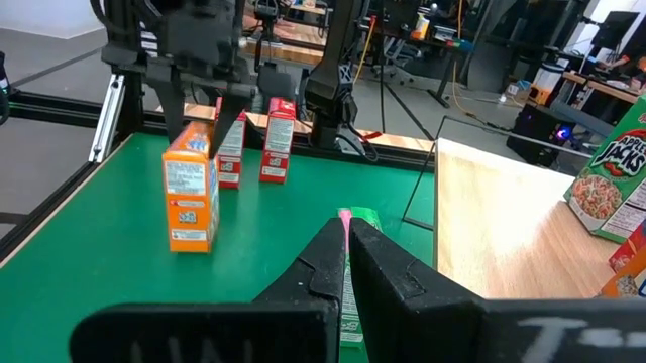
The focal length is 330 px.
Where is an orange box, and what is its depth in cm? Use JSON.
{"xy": [189, 167], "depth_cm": 31.6}
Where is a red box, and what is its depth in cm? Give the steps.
Location: (275, 165)
Edge pixels: (265, 139), (290, 142)
Size in pixels = √((290 − 265)² + (142 − 139)²) = 25 px
Actual size ≈ 3.8 cm
Depth = focal length × actual size / size in pixels = 330 × 3.8 / 25 = 50.2 cm
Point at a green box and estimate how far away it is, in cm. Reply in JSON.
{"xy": [604, 196], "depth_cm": 30.6}
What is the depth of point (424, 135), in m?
3.309
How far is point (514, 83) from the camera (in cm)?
441.4
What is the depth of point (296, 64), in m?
1.534
